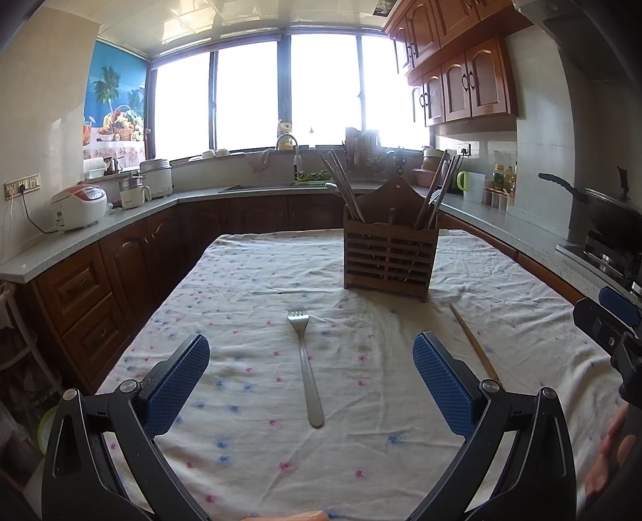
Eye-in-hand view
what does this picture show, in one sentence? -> a gripper's view of a kitchen table with a fork and a wooden utensil holder on a patterned white cloth.
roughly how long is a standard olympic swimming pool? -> 50 metres
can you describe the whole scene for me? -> it's a kitchen with brown wooden cabinets, a grey counter along the walls and bright windows at the back. in the middle is a table with a white patterned cloth, holding a fork and a slatted wooden holder with utensils in it. black gripper jaws with blue pads reach in from the bottom, and a dark pan sits on the stove at the right.
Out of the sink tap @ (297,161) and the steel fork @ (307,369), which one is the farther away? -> The sink tap
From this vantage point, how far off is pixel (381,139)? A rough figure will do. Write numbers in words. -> One hundred eighty-nine centimetres
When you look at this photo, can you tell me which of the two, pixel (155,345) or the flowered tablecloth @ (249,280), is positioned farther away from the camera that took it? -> The flowered tablecloth @ (249,280)
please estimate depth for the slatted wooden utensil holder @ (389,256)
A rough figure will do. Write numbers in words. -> Thirty-six centimetres
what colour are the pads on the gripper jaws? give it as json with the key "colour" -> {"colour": "blue"}
